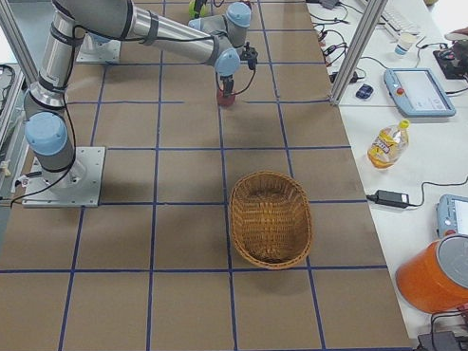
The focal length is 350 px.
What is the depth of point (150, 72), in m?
1.510
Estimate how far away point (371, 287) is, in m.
1.029
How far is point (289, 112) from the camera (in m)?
1.389
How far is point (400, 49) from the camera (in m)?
1.656
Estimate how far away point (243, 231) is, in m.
1.098
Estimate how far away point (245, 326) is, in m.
0.979
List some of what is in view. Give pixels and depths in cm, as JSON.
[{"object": "orange juice bottle", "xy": [389, 145], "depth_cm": 126.0}, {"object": "dark checkered pouch", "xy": [365, 91], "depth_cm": 151.8}, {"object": "aluminium frame post", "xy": [372, 16], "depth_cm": 110.0}, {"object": "paper cup", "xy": [402, 47], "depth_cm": 165.2}, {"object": "black power adapter", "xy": [397, 198], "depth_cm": 125.5}, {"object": "orange bucket with lid", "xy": [454, 272], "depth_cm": 91.5}]
